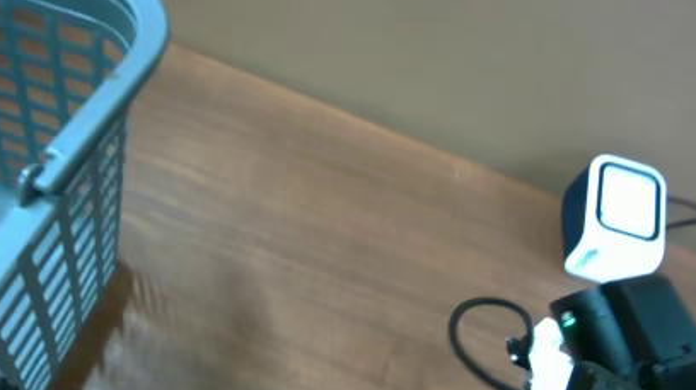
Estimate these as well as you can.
Q1. Give the 3D distance separating point (x=534, y=111) and point (x=556, y=31). Tell me briefly.
A1. Around 104 mm.

Q2. I'd like to know the distance between point (x=16, y=312) and point (x=418, y=22). Tell me briefly.
A2. 507 mm or so.

Q3. Which is nearest the camera out of point (x=16, y=312) and point (x=534, y=111)? Tell me briefly.
A3. I'd say point (x=16, y=312).

Q4. Could you check which is nearer to the camera, point (x=556, y=31) or point (x=313, y=82)? Tell me briefly.
A4. Point (x=556, y=31), it seems.

